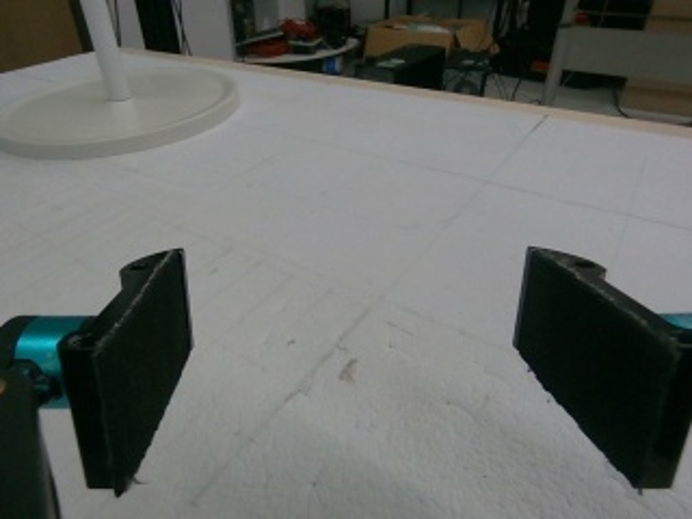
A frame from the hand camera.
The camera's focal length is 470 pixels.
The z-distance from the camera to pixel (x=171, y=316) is 9.0 cm.
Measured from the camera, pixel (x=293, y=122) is 37.2 cm away.
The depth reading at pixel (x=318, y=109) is 39.7 cm.
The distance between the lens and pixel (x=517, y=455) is 14.1 cm.
